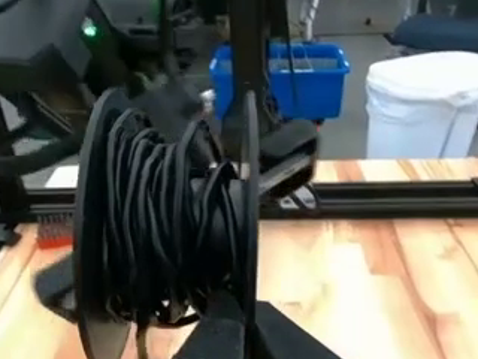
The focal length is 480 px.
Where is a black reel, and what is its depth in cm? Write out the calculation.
Location: (169, 201)
Edge pixels: (74, 229), (255, 235)
Apparent size = sqrt((255 - 74)^2 + (235 - 229)^2) = 181 px
True size: about 4.5 cm
Distance = focal length * true size / apparent size = 480 * 4.5 / 181 = 11.9 cm
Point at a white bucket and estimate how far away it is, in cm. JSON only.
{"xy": [430, 89], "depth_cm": 156.6}
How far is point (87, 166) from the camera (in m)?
0.123
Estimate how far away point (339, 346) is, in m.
0.495
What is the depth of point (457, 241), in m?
0.624
